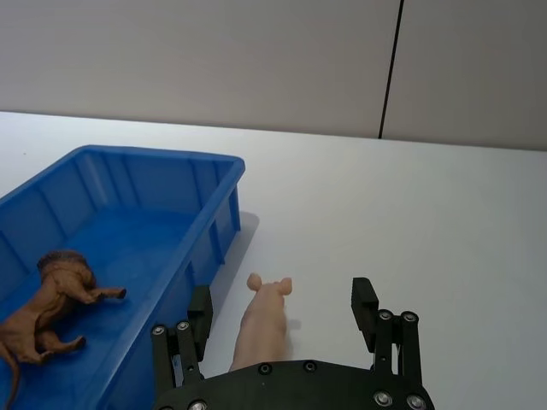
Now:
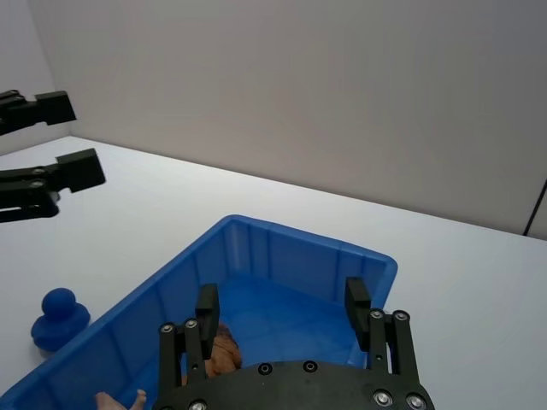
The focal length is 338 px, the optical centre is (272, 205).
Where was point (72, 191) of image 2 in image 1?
out of view
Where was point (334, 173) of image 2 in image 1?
[208, 105]
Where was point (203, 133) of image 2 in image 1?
[65, 81]
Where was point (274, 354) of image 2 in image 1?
[141, 267]
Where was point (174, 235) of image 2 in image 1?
hidden
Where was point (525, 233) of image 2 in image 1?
[379, 136]
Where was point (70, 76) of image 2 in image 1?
out of view
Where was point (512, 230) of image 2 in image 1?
[367, 135]
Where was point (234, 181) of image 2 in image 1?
[108, 128]
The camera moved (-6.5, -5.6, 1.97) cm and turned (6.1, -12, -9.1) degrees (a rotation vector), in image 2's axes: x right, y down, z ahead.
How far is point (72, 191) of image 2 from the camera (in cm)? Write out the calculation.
Same point in image 1: out of view, so can't triangulate
Estimated depth ~ 17.4 cm
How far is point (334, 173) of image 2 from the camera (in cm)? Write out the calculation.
Same point in image 1: (208, 105)
Lens distortion: small
With the camera's turn undone = (208, 105) rotated by (-6.1, 12, 9.1) degrees = (293, 141)
Parallax in x = 293 - 334 = -41 px
Pixels from centre = 293 - 272 = 21 px
Depth = (focal length * move right - pixels from centre * move ahead) / parallax = (338 * (-6.5) - 21 * 1.97) / (-41) = (-2197 - 41.37) / (-41) = -2238.37 / (-41) = 54.6 cm
